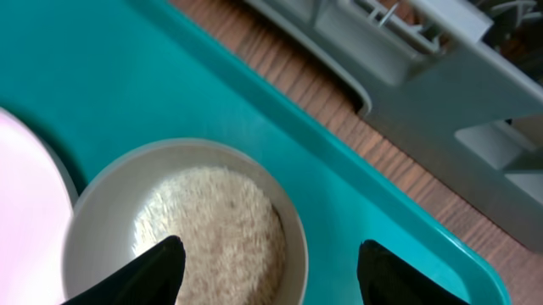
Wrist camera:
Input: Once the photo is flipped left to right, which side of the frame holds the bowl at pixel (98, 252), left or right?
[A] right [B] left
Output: A
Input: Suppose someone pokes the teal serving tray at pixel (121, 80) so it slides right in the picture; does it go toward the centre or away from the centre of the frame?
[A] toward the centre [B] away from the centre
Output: A
